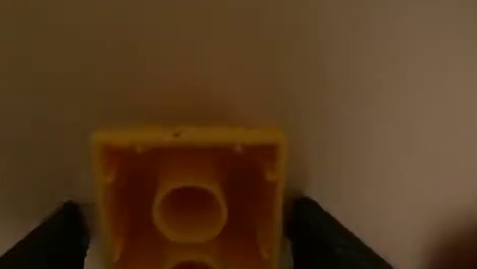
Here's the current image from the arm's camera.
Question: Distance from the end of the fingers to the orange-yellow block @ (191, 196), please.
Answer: The separation between the fingertips and the orange-yellow block @ (191, 196) measures 2.2 centimetres.

